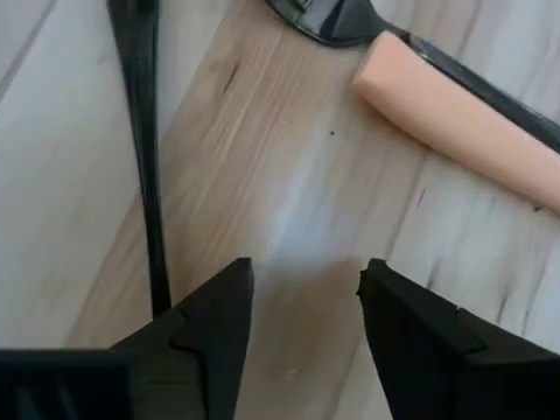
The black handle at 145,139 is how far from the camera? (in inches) Approximately 4.0 inches.
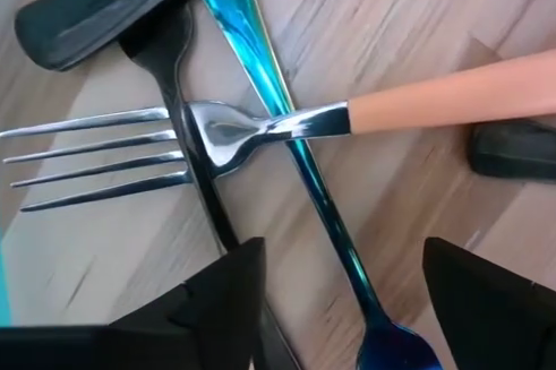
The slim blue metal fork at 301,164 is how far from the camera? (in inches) Approximately 4.5 inches.
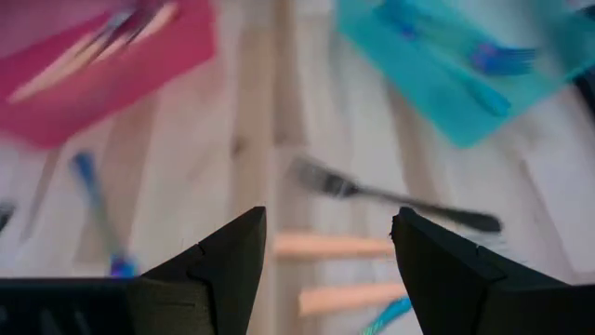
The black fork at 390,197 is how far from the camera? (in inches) Approximately 11.5 inches.
